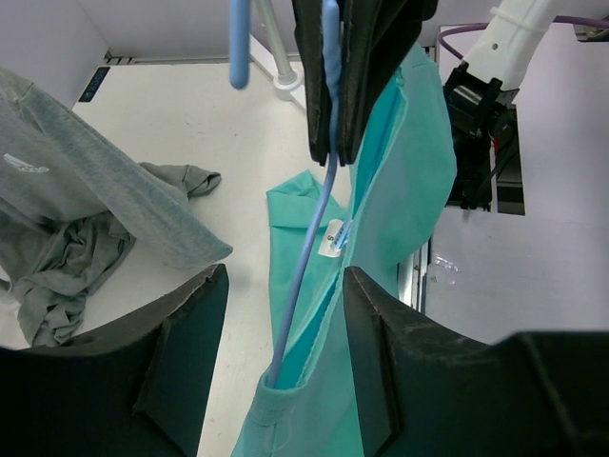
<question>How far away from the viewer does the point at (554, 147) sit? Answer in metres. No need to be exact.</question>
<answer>roughly 0.56 m</answer>
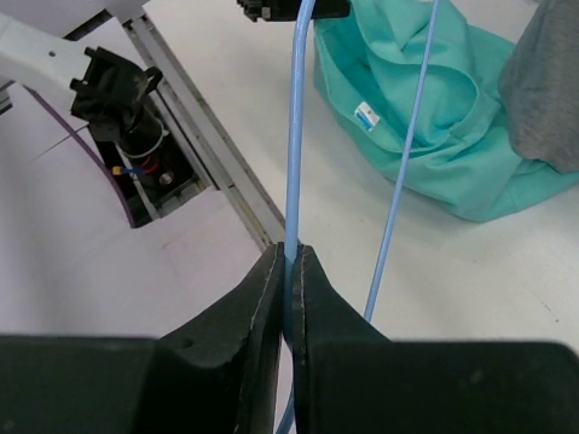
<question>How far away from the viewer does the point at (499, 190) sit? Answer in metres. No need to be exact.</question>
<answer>roughly 0.45 m</answer>
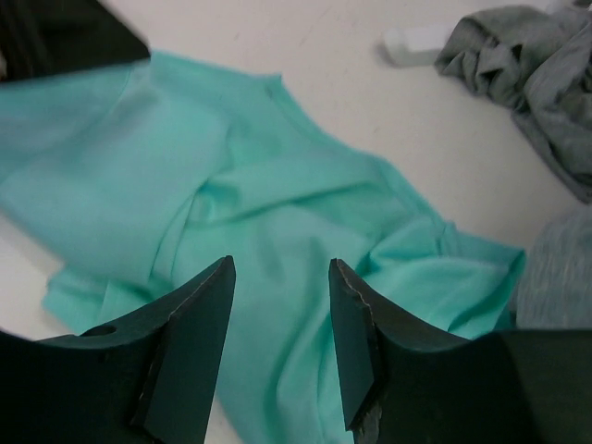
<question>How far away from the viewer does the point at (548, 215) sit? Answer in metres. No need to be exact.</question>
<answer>roughly 0.31 m</answer>
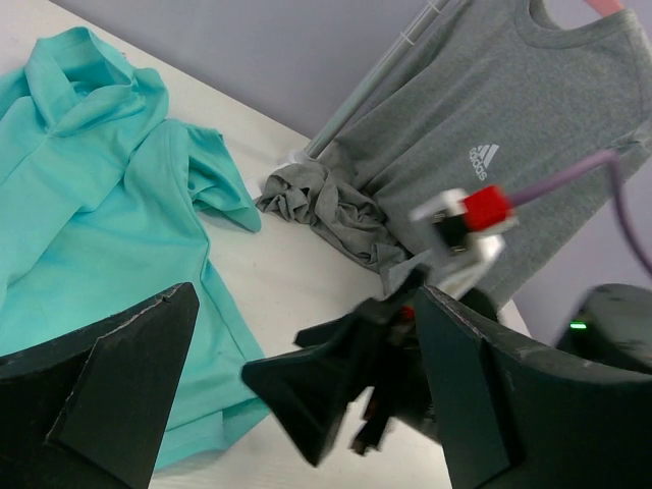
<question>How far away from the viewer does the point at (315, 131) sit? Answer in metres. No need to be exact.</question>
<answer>roughly 0.77 m</answer>
